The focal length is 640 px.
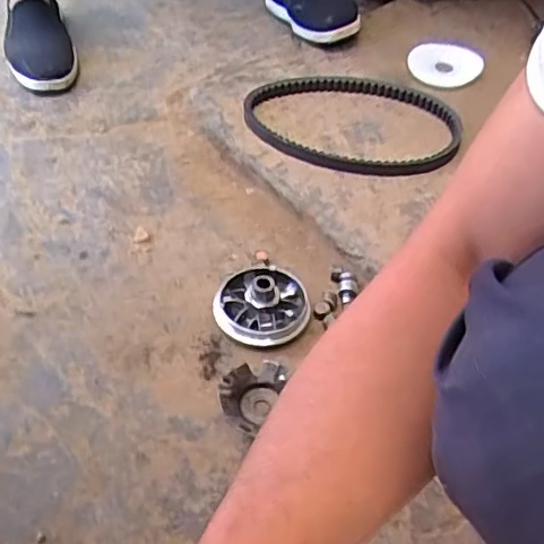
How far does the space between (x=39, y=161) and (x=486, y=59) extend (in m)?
0.666

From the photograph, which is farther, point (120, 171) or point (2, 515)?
point (120, 171)

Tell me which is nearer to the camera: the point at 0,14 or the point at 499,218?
the point at 499,218

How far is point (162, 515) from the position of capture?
54.4 centimetres

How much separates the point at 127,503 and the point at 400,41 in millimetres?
810

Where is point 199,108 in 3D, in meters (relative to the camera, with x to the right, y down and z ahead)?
(-0.104, -0.233, 0.920)

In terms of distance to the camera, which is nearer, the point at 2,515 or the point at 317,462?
the point at 317,462

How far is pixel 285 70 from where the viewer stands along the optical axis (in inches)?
38.17

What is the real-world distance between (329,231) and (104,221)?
284 millimetres

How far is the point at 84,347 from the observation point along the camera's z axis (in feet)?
2.197

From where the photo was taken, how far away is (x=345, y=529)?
0.288 meters

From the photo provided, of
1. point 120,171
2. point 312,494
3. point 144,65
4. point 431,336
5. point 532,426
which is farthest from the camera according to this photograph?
point 144,65

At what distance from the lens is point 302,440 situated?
300 mm

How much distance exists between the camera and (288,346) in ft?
2.238

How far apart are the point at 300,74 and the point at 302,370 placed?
0.710 meters

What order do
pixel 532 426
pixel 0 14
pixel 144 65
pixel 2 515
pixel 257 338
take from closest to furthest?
1. pixel 532 426
2. pixel 2 515
3. pixel 257 338
4. pixel 144 65
5. pixel 0 14

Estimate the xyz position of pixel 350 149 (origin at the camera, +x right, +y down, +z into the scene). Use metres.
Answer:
(0.102, -0.159, 0.846)

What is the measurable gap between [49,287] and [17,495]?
25.3 centimetres

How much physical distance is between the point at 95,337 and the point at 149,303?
7.3 cm

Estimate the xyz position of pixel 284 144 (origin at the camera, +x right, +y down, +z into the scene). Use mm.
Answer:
(16, -169, 855)

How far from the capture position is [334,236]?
2.496ft

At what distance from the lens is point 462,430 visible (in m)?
0.222

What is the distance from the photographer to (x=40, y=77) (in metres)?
0.954
